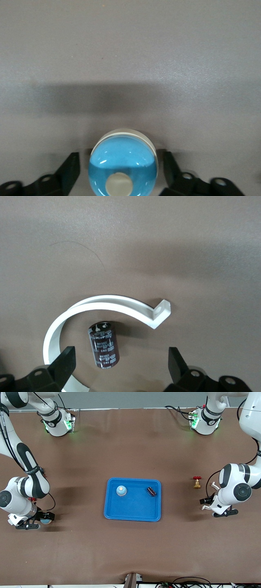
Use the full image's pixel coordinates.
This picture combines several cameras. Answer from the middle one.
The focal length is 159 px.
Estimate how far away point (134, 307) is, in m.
0.17
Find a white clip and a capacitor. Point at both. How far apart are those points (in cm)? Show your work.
White clip: pixel (114, 304), depth ≈ 15.7 cm
Capacitor: pixel (104, 344), depth ≈ 17.0 cm
Gap across the image ≈ 4.5 cm
Depth gap = 17.0 - 15.7 = 1.3 cm
Distance = sqrt(gap across the image^2 + depth gap^2) = sqrt(4.5^2 + 1.3^2) = 4.7 cm
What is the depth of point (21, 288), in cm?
18.8
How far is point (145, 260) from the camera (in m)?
0.16
